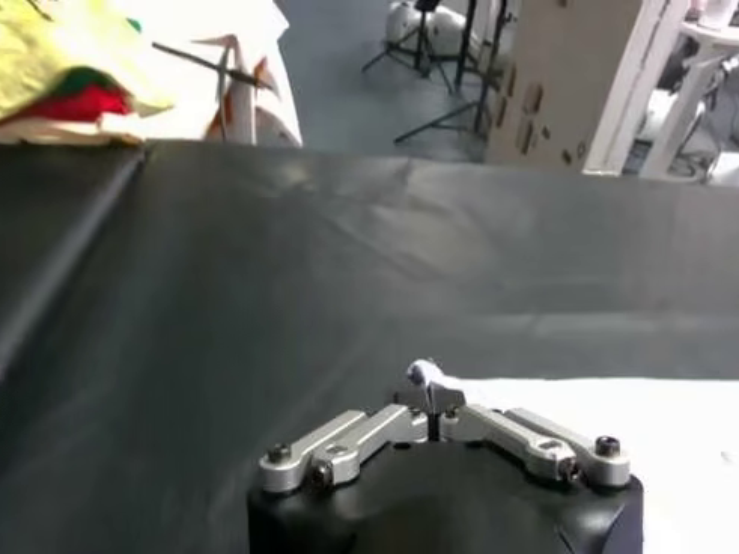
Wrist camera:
how far away is the surface at [732, 375] from the camera in this shot
0.27 metres
Let me know how far beyond the surface at [611, 517] the surface at [72, 444] sits along the viewing direction.
0.08 metres
Which object, the pale cloth located at [709, 438] or the surface at [322, 202], has more distance to the camera?
The surface at [322, 202]
Hey, which is nearer the camera, the surface at [392, 279] or the surface at [247, 80]?
The surface at [392, 279]
The surface at [104, 27] — depth?
0.43 metres
Can you measure the surface at [322, 202] to the pale cloth located at [709, 438]?
0.27 metres
